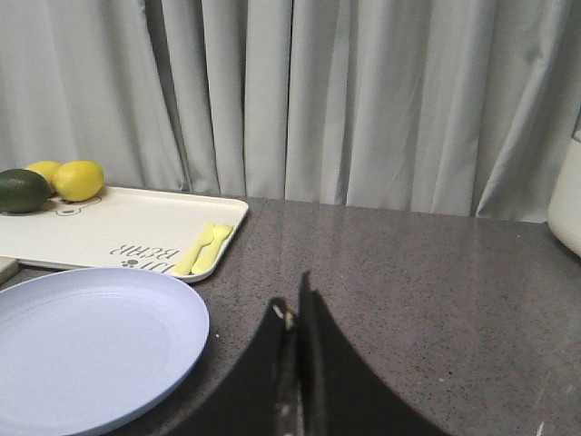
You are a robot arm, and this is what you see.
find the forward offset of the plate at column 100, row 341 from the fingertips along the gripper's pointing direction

10.0 in.

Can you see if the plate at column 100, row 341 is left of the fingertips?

Yes.

